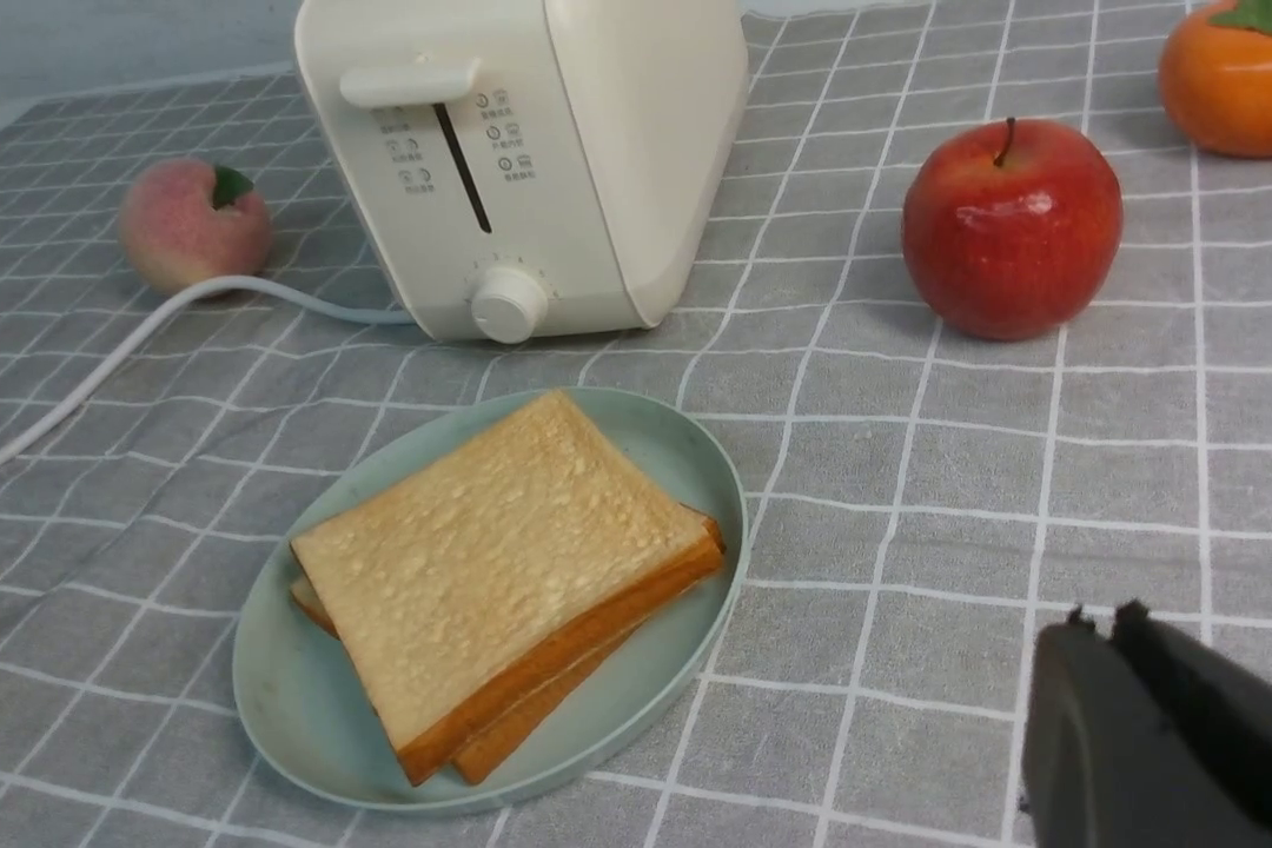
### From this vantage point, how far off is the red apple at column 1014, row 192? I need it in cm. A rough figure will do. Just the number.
38

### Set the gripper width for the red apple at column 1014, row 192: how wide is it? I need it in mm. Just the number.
78

